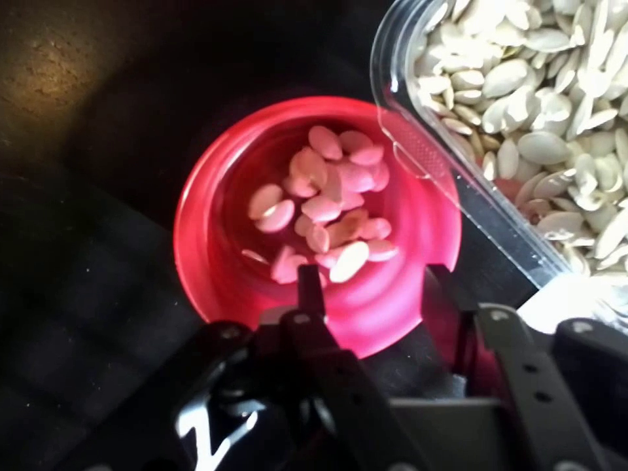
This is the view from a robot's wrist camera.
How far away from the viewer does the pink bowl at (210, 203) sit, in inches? 9.0 inches
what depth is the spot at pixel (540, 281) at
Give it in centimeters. 20.4 centimeters
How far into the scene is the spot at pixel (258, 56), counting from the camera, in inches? 8.7 inches
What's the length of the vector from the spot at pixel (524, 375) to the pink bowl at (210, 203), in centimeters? 16.5 centimeters
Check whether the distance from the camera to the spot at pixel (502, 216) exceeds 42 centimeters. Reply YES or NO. NO
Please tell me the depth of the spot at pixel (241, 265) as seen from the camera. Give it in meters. 0.249 meters
